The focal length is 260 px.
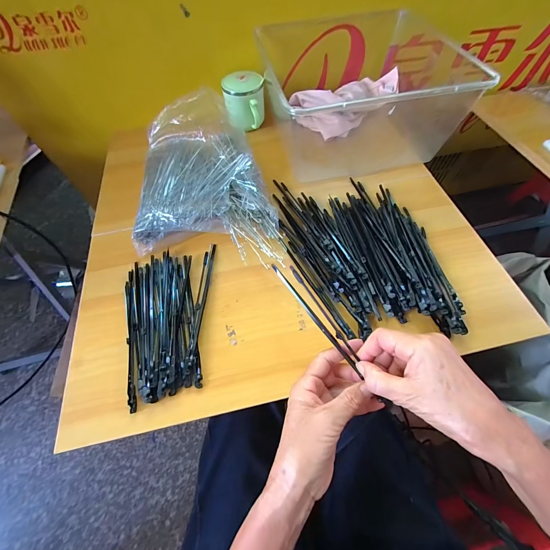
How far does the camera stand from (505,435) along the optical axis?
0.184 m

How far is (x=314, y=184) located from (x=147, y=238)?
0.952ft

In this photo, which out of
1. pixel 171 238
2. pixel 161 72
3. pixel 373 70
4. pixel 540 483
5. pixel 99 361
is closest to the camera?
pixel 540 483

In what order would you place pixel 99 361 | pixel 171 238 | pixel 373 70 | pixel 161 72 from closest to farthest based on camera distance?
pixel 99 361 < pixel 171 238 < pixel 373 70 < pixel 161 72

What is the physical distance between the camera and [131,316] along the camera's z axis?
342 mm

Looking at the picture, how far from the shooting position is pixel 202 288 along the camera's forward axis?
0.359 metres

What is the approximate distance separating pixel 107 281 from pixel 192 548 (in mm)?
348

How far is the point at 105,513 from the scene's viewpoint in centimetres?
64.1

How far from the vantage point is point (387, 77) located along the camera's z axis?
0.524 meters

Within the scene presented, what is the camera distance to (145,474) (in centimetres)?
68.0

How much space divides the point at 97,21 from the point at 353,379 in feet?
2.604

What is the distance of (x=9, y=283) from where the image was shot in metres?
0.976

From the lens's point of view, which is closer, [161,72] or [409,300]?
[409,300]

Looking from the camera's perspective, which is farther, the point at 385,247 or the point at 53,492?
the point at 53,492

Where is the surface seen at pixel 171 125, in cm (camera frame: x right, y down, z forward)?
(-18.0, -25.8, 44.3)

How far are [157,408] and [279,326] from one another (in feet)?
0.552

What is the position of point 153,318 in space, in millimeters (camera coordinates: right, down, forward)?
(-159, 57, 335)

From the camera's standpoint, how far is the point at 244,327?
13.12 inches

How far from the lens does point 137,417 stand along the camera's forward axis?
28.6 cm

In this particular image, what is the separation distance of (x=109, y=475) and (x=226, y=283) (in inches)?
28.20

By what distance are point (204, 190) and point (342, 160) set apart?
26.5cm

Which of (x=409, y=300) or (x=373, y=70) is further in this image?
(x=373, y=70)

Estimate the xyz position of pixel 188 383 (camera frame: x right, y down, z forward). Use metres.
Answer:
(-0.100, 0.127, 0.299)
